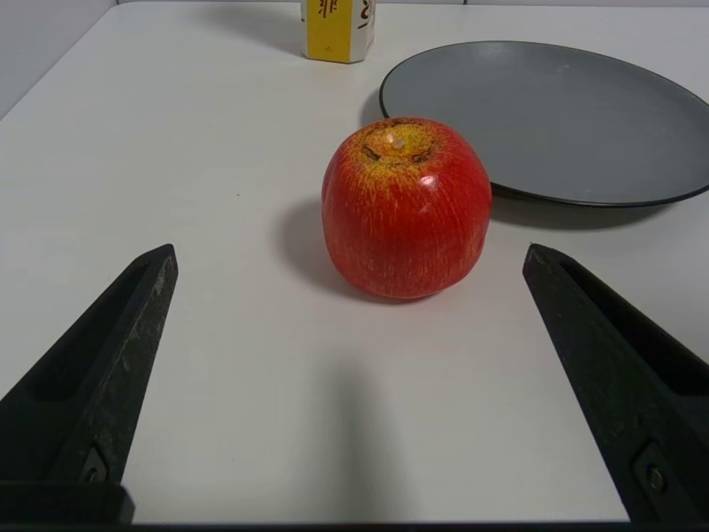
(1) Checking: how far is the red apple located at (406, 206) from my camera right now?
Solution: roughly 19.0 cm
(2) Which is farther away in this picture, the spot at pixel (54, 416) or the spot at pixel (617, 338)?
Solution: the spot at pixel (617, 338)
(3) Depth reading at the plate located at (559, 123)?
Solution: roughly 35.0 cm
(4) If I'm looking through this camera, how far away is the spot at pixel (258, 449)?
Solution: roughly 17.8 cm
